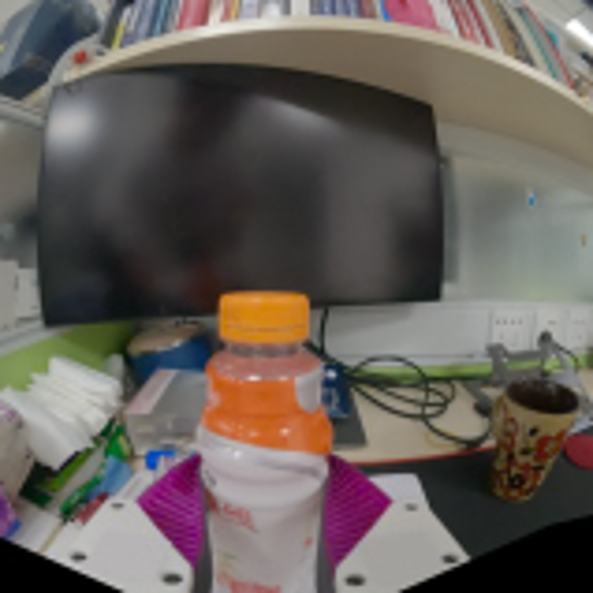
<question>Can you tell how far the desk near 408,434 is from the camera in millimeters?</question>
<answer>The depth is 373 millimeters.</answer>
<question>farther from camera: the monitor near 236,188 than pixel 162,441? Return a boolean.</question>
<answer>true</answer>
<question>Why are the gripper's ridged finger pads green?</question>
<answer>The ridged finger pads are actually purple, not green.</answer>
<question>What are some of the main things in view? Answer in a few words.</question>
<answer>Bottle, monitor, cup, books, cables, tissues</answer>
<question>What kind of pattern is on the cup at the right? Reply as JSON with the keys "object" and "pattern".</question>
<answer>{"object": "cup", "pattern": "floral"}</answer>
<question>what is distance of pixel 460,356 to the camera
(in millimeters)</question>
<answer>Around 526 millimeters.</answer>
